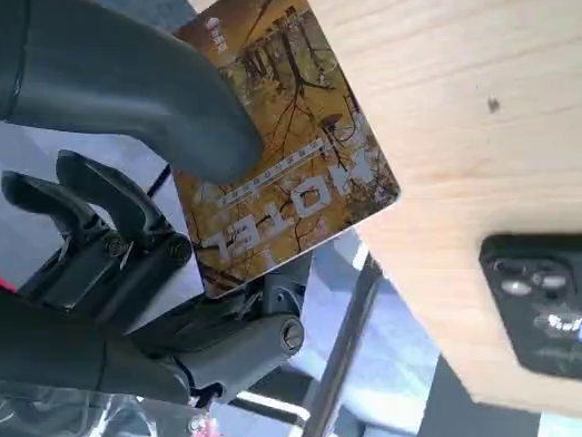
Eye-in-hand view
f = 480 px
pixel (341, 37) depth estimate:
0.213 meters.
pixel (575, 328) depth estimate:
0.295 meters.
pixel (515, 142) depth estimate:
0.226 meters.
pixel (480, 89) depth estimate:
0.210 meters.
pixel (562, 240) depth estimate:
0.259 meters.
pixel (414, 23) depth estimate:
0.196 meters.
dist pixel (414, 23) to pixel (575, 328):
0.210 meters.
pixel (382, 222) distance from lens:
0.321 meters.
